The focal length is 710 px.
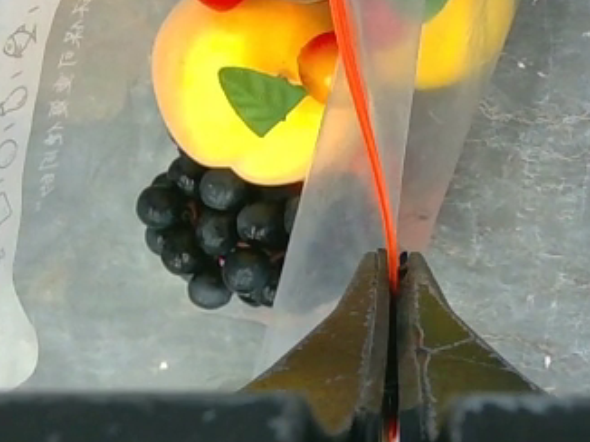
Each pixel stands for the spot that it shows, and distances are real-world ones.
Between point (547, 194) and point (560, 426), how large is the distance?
12.92 inches

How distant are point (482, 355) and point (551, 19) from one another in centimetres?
27.5

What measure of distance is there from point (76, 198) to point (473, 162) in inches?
8.21

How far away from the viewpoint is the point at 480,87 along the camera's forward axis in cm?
33.0

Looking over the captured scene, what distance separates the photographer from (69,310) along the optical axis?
16.11 inches

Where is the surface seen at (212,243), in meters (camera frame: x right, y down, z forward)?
(-0.028, 0.008, 0.254)

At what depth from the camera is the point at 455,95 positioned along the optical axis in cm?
32.2

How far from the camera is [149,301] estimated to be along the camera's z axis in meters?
0.398

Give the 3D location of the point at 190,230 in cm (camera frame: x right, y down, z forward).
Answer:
(-3.7, 0.3, 27.1)

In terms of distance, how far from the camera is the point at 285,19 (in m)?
0.207

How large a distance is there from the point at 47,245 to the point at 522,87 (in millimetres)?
263

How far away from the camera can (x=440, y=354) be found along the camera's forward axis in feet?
0.298

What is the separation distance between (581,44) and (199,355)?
0.844ft

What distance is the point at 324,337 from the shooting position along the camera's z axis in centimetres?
9.9

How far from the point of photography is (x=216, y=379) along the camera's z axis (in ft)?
1.315

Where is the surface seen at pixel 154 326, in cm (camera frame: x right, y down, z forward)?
(-7.4, 5.7, 40.1)

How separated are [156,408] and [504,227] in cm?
33.2

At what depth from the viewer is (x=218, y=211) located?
0.830ft
